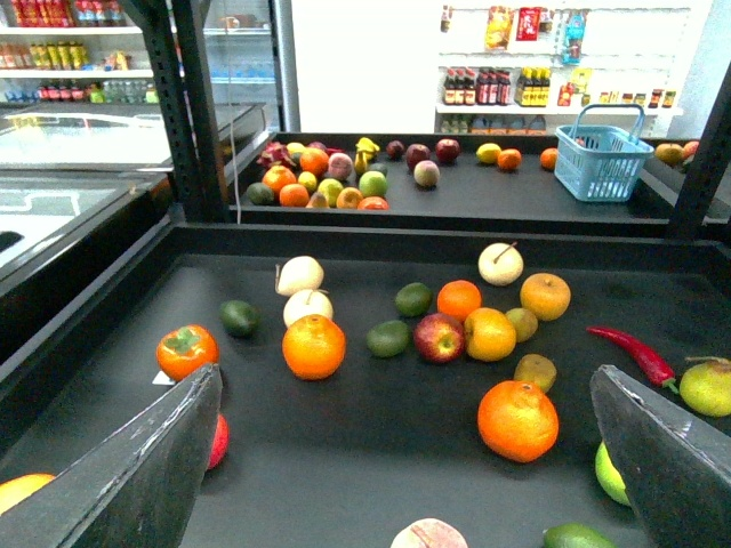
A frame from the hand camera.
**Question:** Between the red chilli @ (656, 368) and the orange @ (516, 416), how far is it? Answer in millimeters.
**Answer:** ~296 millimetres

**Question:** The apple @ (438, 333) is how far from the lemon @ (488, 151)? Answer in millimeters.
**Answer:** ~1092 millimetres

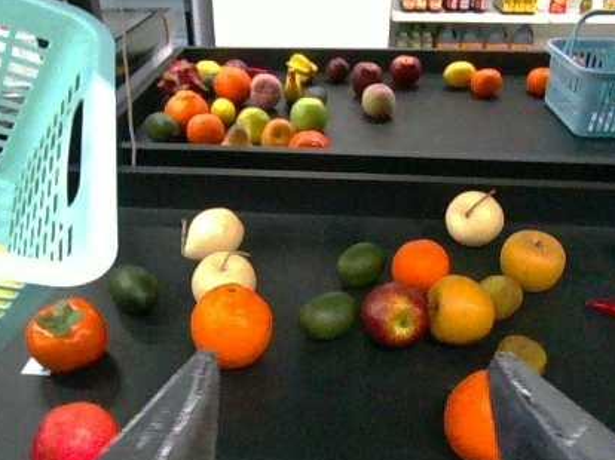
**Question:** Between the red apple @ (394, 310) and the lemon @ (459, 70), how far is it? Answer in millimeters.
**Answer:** ~1076 millimetres

